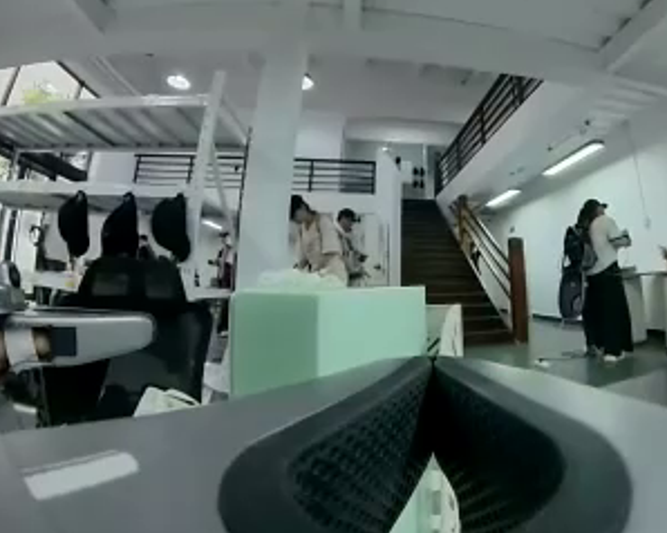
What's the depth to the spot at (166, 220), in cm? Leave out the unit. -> 135.5
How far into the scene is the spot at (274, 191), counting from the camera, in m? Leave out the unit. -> 1.963
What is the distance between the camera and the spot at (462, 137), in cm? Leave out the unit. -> 433.5
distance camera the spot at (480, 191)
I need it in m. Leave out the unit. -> 4.406
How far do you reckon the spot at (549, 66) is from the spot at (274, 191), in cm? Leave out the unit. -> 211.5
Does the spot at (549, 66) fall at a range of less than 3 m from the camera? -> yes
